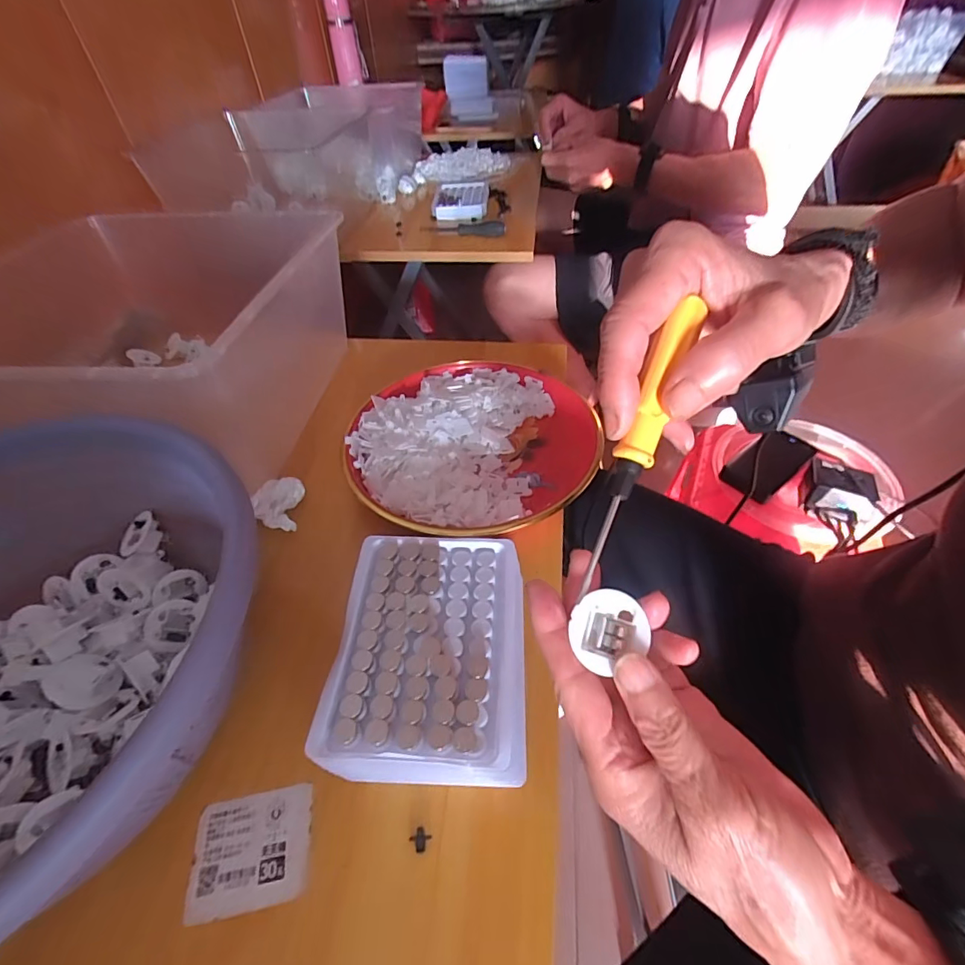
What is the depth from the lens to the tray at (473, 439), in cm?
42.1
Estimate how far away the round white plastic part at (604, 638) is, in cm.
19.8
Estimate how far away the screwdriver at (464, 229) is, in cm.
76.9
